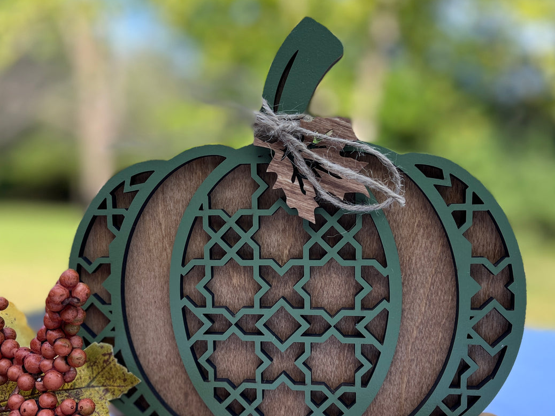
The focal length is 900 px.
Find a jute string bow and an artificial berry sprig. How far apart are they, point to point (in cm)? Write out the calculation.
Jute string bow: at (319, 159), depth ~ 41.6 cm
Artificial berry sprig: at (35, 368), depth ~ 40.7 cm
Difference in the image plane ~ 16.0 cm
Depth difference = 41.6 - 40.7 = 0.9 cm
Straight-line distance = sqrt(difference in the image plane**2 + depth difference**2) = sqrt(16.0**2 + 0.9**2) = 16.0 cm
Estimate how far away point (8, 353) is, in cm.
41.2
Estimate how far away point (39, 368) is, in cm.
40.8
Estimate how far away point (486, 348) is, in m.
0.42
